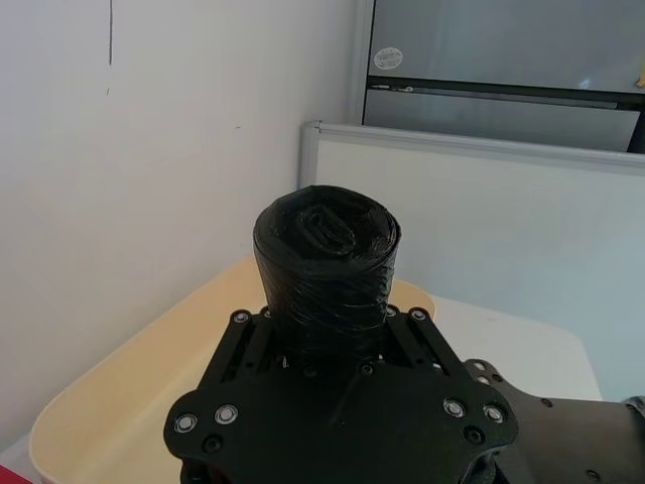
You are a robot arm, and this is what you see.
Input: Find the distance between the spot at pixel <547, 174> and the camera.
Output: The camera is 665 millimetres from the spot at pixel <547, 174>.
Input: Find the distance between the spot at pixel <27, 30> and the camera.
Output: The camera is 288 millimetres from the spot at pixel <27, 30>.
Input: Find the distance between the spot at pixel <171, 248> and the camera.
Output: The camera is 503 millimetres from the spot at pixel <171, 248>.
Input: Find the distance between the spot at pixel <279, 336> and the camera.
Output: The camera is 142 millimetres from the spot at pixel <279, 336>.
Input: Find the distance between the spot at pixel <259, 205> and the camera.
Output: The camera is 699 millimetres from the spot at pixel <259, 205>.
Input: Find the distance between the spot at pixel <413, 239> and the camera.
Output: The camera is 762 millimetres from the spot at pixel <413, 239>.
